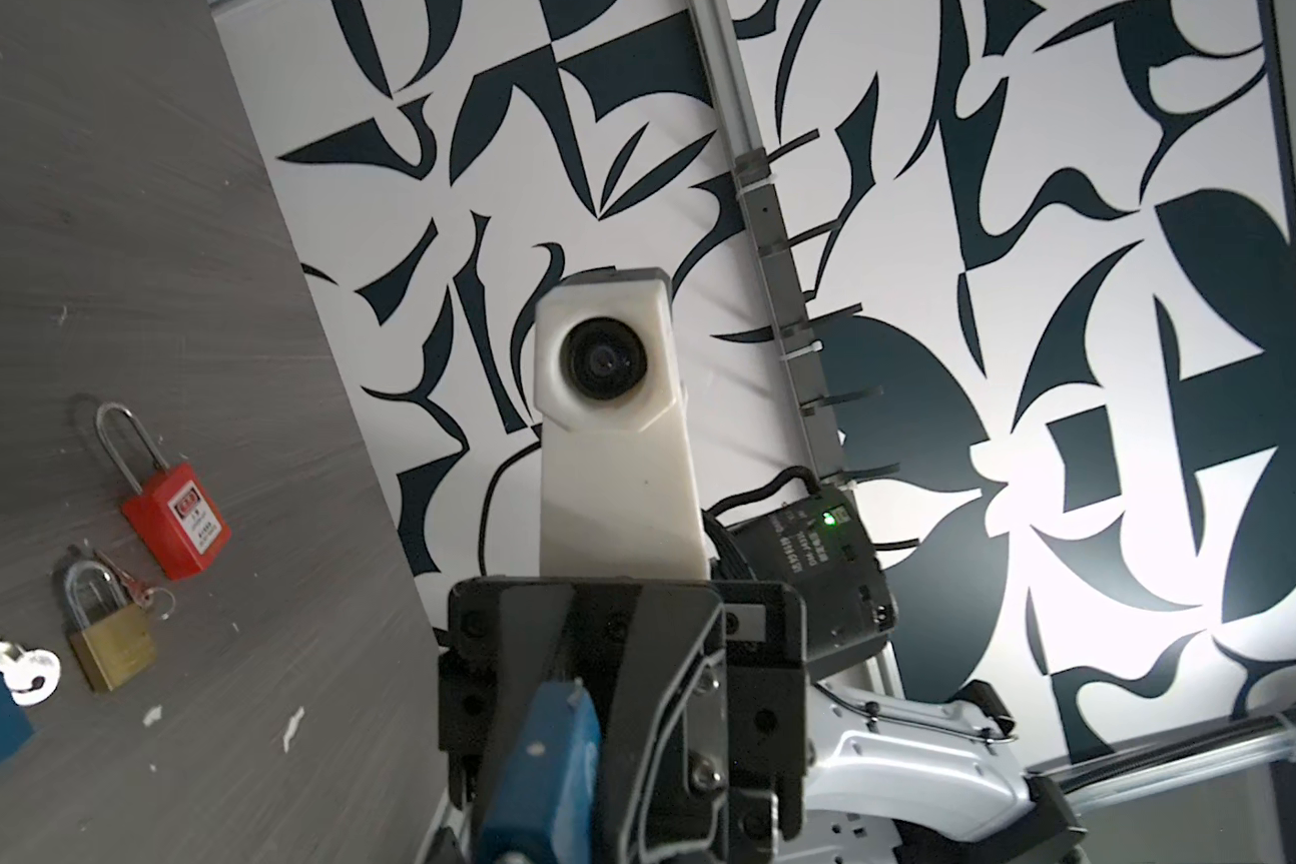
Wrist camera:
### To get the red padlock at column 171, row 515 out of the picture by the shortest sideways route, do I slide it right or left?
left

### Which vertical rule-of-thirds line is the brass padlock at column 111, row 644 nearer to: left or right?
left

